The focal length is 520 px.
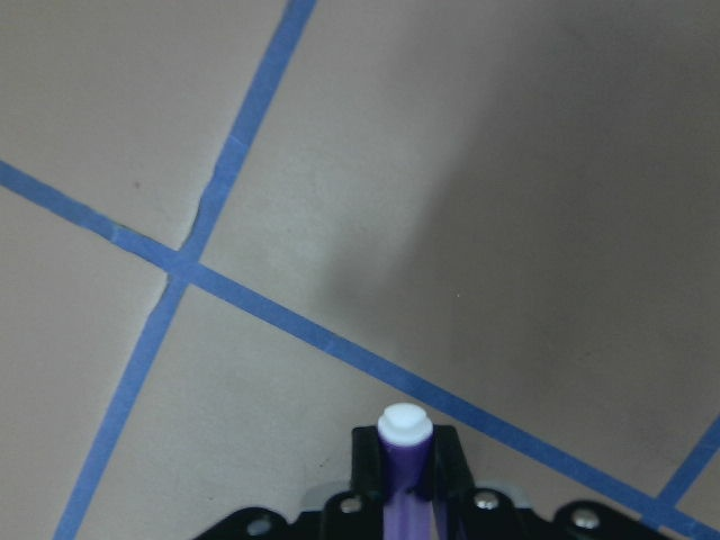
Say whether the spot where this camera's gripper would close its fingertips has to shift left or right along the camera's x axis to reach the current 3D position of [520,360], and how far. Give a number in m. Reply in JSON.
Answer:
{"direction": "right", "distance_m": 0.056}

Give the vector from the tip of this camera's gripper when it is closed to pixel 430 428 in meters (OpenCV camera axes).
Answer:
(0.007, -0.013, -0.012)

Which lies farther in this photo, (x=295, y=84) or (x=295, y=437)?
(x=295, y=437)

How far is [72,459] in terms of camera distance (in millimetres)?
249

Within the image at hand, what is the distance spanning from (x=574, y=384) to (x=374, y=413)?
89mm

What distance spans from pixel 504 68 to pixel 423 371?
0.423 feet

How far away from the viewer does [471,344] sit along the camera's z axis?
0.742 feet

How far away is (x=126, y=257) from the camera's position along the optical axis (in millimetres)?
225

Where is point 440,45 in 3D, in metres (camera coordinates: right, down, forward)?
(0.030, -0.087, 0.199)

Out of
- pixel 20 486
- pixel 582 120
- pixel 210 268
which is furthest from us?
pixel 20 486

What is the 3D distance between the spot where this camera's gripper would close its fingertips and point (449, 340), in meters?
0.076

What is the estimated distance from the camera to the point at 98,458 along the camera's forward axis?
24.8cm

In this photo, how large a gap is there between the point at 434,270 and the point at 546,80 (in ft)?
0.280

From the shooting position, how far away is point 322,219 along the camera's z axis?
0.713ft

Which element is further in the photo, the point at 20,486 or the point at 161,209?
the point at 20,486

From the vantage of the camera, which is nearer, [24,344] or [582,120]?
[582,120]

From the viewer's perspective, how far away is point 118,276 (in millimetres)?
227

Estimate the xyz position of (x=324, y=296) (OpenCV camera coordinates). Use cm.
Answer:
(-1.7, 1.0, 22.5)

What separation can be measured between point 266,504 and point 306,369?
7.3 centimetres

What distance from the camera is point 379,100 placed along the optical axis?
0.205m

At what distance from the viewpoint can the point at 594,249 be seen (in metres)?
0.214

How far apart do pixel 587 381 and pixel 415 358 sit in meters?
0.075

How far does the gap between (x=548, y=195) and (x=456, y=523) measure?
142 millimetres

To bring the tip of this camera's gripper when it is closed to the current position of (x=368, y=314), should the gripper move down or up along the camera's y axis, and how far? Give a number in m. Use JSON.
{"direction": "up", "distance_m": 0.039}

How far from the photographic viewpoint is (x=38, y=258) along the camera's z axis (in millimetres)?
227

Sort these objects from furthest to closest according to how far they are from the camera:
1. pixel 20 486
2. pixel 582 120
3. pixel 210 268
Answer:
1. pixel 20 486
2. pixel 210 268
3. pixel 582 120

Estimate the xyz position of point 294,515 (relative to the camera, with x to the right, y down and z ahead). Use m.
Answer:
(-0.014, 0.049, 0.105)
